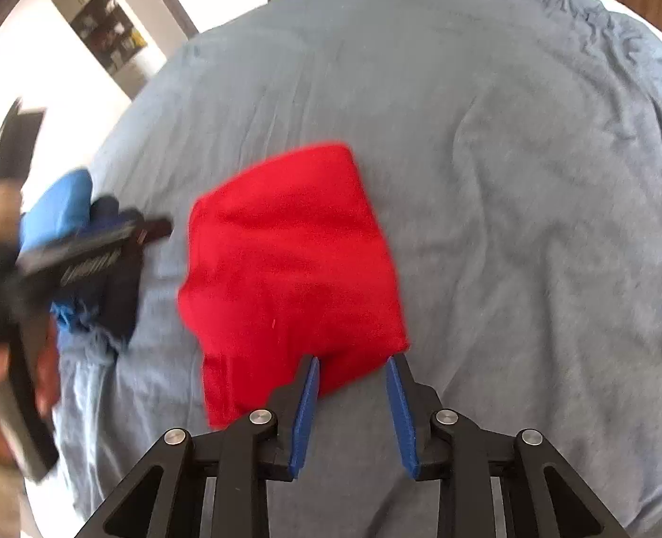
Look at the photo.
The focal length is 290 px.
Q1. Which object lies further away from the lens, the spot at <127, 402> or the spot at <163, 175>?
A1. the spot at <163, 175>

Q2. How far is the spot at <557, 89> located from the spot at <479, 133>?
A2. 16.3 cm

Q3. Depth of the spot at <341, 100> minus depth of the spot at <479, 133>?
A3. 7.4 cm

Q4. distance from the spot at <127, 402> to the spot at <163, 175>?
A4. 29.3 cm

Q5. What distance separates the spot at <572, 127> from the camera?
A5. 19.0 cm

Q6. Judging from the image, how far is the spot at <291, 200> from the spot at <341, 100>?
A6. 17.1 cm

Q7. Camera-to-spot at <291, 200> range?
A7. 19.8 cm

